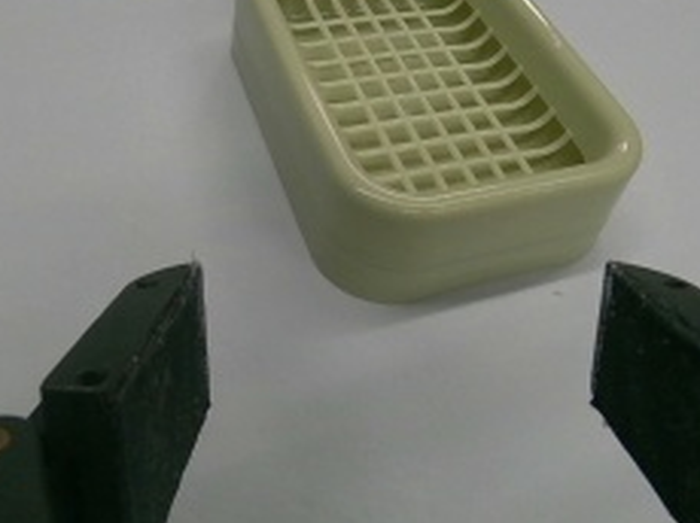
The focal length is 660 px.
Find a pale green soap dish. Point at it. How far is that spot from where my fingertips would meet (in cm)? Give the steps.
Where the fingertips would meet: pixel (388, 314), depth ≈ 11.4 cm
Pale green soap dish: pixel (455, 141), depth ≈ 18.1 cm
Ahead = object depth - fingertip depth = 18.1 - 11.4 = 6.7 cm
Right of the fingertips ≈ 2.4 cm
Down from the fingertips ≈ -4.3 cm
Distance = √(ahead² + right² + down²) = √(6.7² + 2.4² + (-4.3)²) = 8.3 cm
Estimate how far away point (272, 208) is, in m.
0.183
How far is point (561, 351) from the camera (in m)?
0.166
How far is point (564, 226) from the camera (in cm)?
16.7
